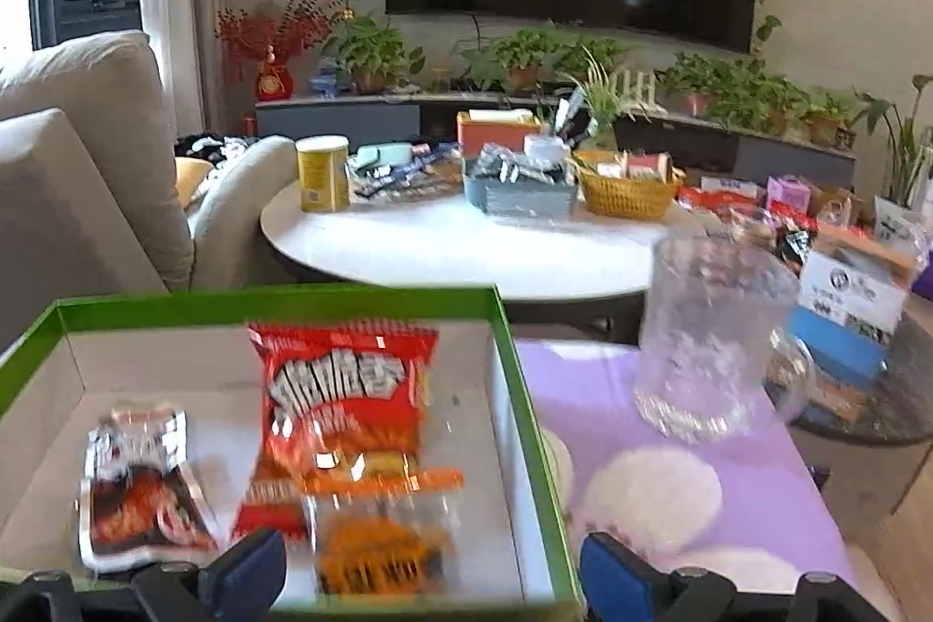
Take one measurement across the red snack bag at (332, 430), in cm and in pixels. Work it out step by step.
Real size ≈ 6.9 cm
Endpoints: (263, 425), (418, 437)
Apparent size = √((418 - 263)² + (437 - 425)²) = 155 px
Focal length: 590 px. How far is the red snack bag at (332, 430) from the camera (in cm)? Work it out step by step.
Depth = focal length · real size / apparent size = 590 · 6.9 / 155 = 26.3 cm
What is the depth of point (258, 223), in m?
0.905
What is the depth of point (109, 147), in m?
0.521
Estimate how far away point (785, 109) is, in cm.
197.3
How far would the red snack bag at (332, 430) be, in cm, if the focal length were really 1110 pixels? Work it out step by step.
Depth = focal length · real size / apparent size = 1110 · 6.9 / 155 = 49.4 cm
